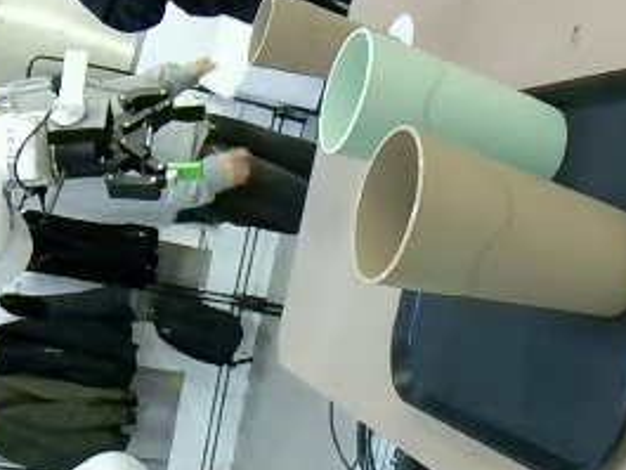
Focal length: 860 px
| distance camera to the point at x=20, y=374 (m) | 4.018 |
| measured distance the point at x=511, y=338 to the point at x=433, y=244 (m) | 0.207 |
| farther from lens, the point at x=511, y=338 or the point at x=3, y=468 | point at x=3, y=468 |
